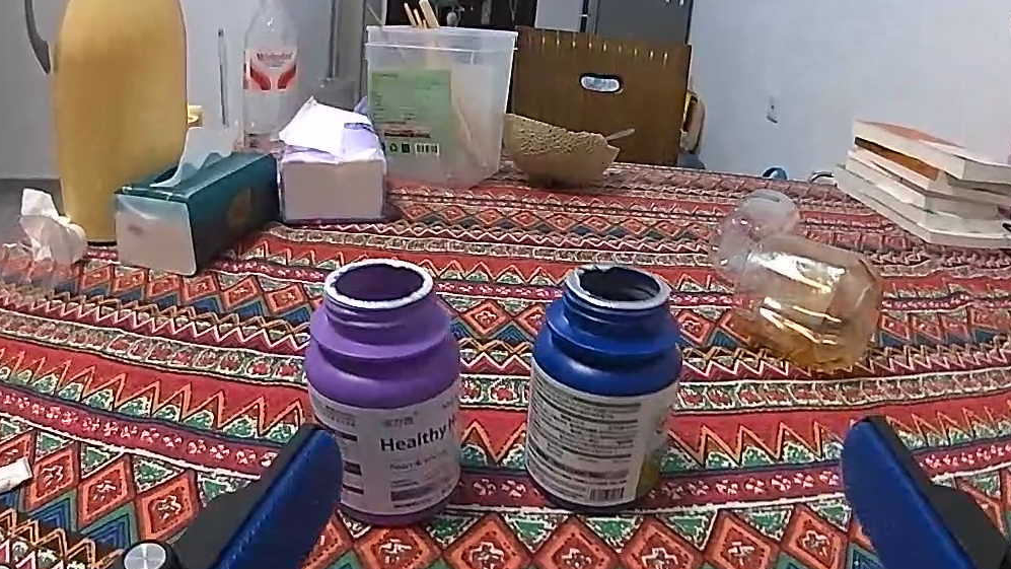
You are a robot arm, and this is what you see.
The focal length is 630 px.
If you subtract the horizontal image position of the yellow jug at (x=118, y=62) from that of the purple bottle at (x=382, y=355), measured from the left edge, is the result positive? yes
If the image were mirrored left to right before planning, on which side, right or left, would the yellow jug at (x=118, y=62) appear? right
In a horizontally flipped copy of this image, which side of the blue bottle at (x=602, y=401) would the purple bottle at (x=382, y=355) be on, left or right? right
